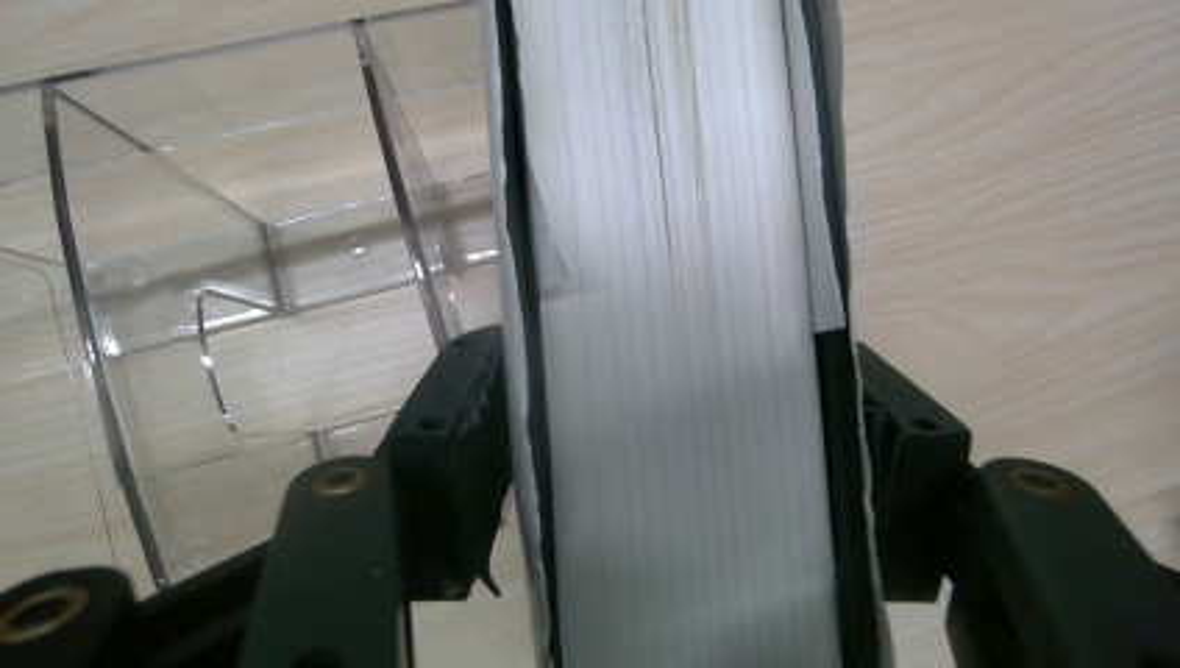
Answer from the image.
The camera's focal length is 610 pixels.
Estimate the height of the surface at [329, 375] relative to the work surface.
Approx. 0.0 centimeters

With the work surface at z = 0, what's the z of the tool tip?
Approx. 17.0 centimeters

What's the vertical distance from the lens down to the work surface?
Approx. 28.2 centimeters

